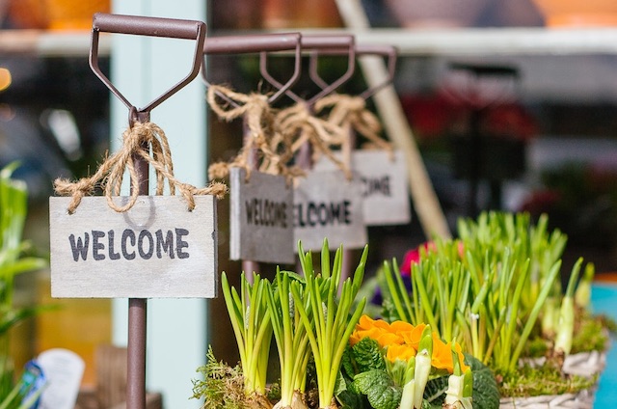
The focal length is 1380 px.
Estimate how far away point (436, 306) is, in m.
1.51
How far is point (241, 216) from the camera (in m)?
1.44
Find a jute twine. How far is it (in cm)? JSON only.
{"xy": [125, 161], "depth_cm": 125.0}
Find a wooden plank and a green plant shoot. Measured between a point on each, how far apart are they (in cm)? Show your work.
Wooden plank: pixel (134, 248), depth ≈ 124.8 cm
Green plant shoot: pixel (250, 328), depth ≈ 125.1 cm
Difference in the image plane ≈ 12.7 cm
Depth difference = 125.1 − 124.8 = 0.3 cm
Distance = √(difference in the image plane² + depth difference²) = √(12.7² + 0.3²) = 12.7 cm
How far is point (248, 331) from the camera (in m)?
1.25
